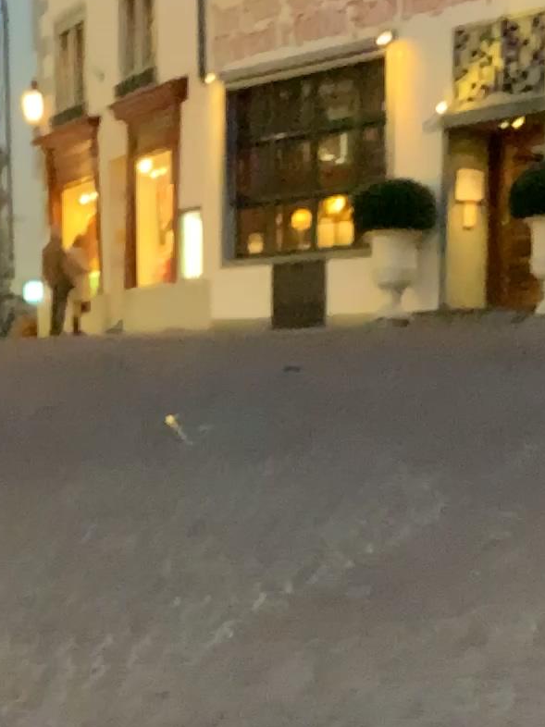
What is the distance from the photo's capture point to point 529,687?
4037 mm

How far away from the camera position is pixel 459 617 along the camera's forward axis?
4.73m

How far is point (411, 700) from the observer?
3.96 meters

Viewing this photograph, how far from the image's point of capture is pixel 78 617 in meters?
4.89
